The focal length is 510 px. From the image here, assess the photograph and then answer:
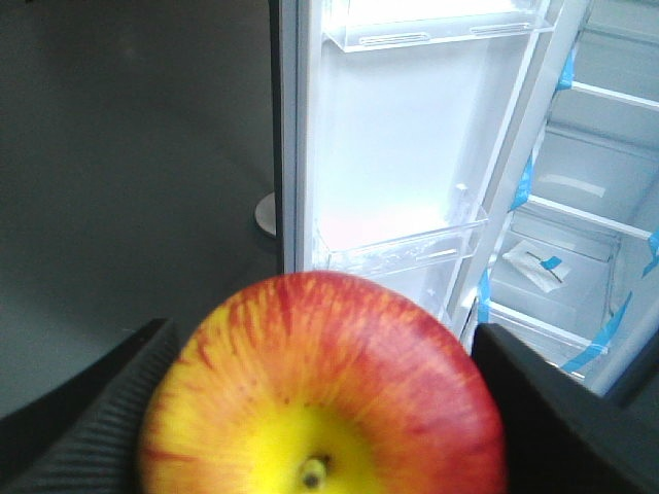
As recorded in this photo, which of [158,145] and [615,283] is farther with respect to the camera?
[158,145]

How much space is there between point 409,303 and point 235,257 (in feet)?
5.565

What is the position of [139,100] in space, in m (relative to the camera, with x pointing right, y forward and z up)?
(-0.924, 2.518, 0.647)

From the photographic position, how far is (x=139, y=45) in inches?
116.68

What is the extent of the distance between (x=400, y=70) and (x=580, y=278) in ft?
2.966

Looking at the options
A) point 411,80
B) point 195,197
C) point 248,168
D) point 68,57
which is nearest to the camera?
point 411,80

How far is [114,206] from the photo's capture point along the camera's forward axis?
6.344ft

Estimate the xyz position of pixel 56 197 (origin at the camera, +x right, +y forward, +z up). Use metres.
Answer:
(-1.036, 1.960, 0.132)

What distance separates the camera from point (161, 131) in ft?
7.612

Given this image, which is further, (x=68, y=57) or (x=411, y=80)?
(x=68, y=57)

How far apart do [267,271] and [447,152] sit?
104.3 centimetres

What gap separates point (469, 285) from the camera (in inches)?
42.22

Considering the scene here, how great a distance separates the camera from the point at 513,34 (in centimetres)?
59.8

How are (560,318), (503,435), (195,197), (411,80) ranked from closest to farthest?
(503,435) < (411,80) < (560,318) < (195,197)

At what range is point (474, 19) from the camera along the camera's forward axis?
58.4 centimetres

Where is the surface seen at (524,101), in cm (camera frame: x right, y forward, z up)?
(28.5, 73.7, 18.8)

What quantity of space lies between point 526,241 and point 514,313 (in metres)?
0.261

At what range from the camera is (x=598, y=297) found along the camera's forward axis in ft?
4.102

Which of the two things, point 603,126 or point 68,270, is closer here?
point 603,126

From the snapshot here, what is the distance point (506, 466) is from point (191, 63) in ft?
9.922

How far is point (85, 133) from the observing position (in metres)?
2.282

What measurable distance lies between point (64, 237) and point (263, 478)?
1.951 meters

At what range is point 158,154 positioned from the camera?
2187 millimetres
